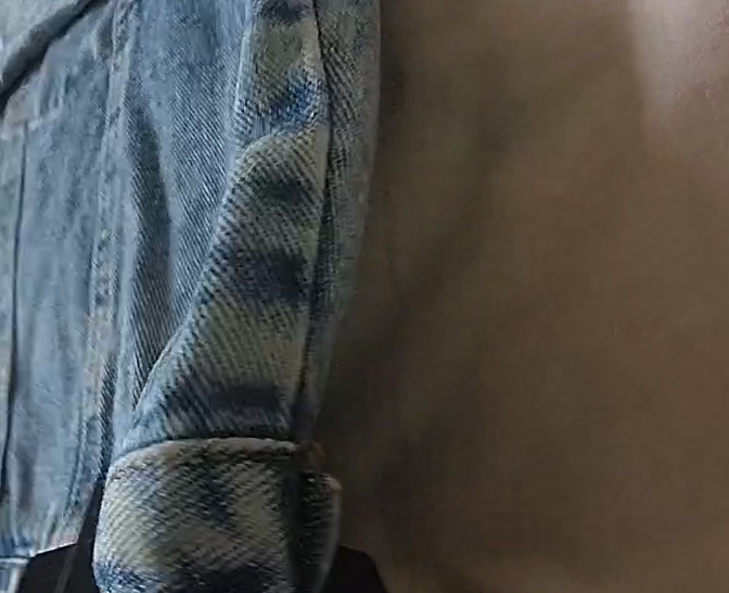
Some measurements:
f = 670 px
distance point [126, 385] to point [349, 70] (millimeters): 87
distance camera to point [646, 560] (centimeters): 8.1
